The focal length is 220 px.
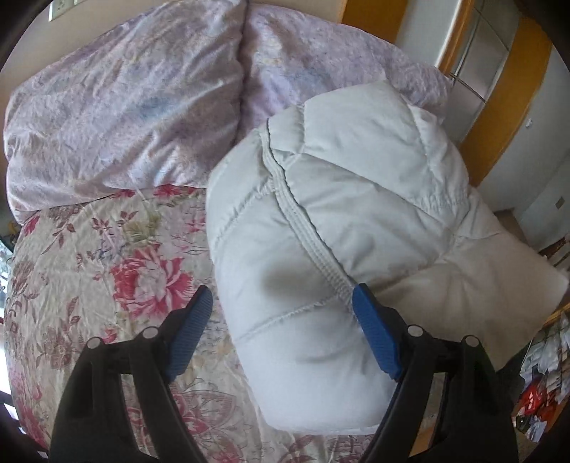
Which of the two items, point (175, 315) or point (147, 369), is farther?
point (175, 315)

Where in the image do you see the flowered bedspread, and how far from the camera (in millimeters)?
(107,271), 242 millimeters

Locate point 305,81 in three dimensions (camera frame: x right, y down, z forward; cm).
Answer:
(3.5, -24.4, 29.4)

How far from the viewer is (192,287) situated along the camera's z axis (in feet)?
0.845

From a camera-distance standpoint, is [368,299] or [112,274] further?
[112,274]

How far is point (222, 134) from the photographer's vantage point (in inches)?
12.68

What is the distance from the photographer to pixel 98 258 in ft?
0.814

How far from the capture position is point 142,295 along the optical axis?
23.8 centimetres

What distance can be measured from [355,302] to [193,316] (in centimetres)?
7.7

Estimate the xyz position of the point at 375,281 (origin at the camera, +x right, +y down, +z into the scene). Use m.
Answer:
(0.052, 0.028, 0.117)

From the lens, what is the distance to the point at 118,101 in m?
0.229

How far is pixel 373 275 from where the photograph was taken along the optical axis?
0.385 feet

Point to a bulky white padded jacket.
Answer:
(338, 221)

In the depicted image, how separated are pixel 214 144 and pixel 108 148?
191 mm

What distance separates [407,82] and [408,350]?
491 millimetres

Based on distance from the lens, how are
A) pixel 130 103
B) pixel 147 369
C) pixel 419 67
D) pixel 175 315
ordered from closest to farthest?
1. pixel 147 369
2. pixel 175 315
3. pixel 130 103
4. pixel 419 67

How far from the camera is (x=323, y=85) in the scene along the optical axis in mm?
302

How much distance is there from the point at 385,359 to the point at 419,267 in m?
0.071

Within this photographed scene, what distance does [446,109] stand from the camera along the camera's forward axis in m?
0.418
